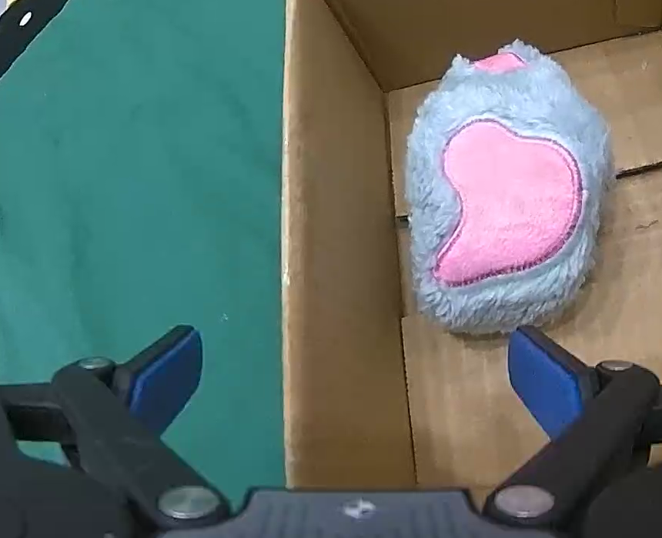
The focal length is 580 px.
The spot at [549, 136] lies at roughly 15.0 cm from the camera.
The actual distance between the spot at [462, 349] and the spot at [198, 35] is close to 29.0 cm.
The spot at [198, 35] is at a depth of 37.1 cm.
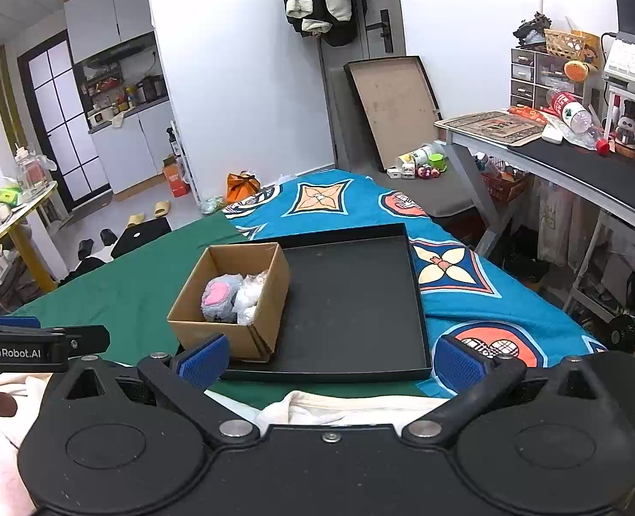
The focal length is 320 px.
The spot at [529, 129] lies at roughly 52.3 cm from the camera.
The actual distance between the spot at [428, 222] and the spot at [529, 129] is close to 31.6 cm.
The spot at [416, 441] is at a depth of 5.1 cm.
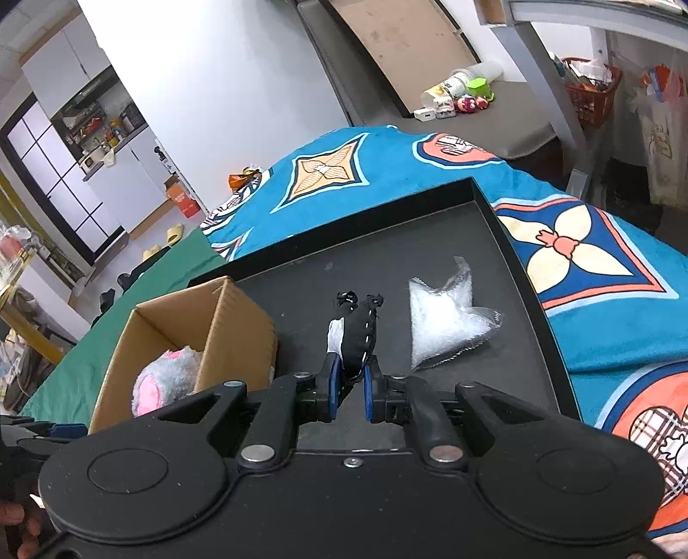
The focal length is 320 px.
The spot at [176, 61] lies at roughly 103.5 cm from the camera.
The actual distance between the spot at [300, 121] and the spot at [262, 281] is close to 139.2 cm.
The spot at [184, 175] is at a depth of 138.0 cm.
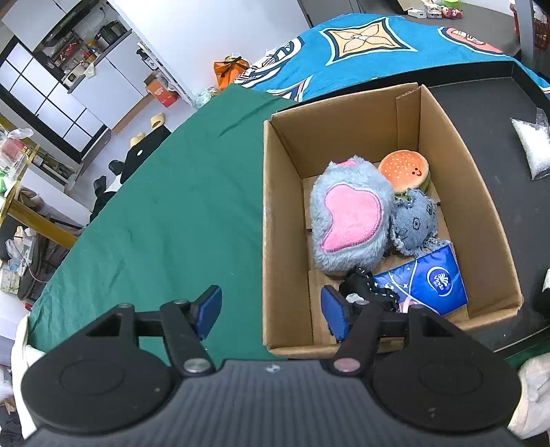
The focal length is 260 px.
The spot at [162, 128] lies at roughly 110.5 cm from the camera.
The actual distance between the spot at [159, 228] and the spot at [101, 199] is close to 93.8 cm.
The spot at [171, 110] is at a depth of 168.8 cm.
